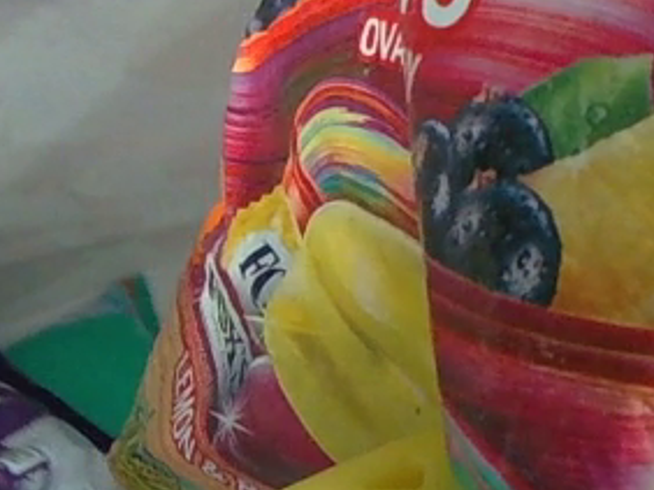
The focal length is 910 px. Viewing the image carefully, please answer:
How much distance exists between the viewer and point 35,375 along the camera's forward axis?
1.258 ft

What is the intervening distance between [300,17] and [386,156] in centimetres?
3.1

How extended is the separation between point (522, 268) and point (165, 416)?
0.096m

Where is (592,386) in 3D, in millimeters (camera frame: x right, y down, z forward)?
(18, 10, 61)

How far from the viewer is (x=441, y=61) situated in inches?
3.07

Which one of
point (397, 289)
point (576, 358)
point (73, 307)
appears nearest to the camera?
point (576, 358)

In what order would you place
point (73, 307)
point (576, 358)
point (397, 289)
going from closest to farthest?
point (576, 358), point (397, 289), point (73, 307)

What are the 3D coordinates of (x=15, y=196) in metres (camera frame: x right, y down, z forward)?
(-0.098, -0.017, 0.311)

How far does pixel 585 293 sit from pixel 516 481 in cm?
1.4

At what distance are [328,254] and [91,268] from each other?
0.908 ft

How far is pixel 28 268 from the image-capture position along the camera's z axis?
0.362 m

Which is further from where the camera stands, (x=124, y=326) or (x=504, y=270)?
(x=124, y=326)

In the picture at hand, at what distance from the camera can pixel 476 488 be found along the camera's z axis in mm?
68

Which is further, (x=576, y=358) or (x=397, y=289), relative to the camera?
(x=397, y=289)

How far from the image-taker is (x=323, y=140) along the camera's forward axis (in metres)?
0.122

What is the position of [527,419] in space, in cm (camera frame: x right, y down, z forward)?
(1.4, 1.2, 6.4)

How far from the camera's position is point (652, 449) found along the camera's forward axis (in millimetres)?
60

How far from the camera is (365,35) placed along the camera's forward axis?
0.115 m

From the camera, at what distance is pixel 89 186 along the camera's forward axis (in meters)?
0.323

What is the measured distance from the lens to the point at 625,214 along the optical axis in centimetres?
6.1

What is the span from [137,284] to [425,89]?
1.091 ft
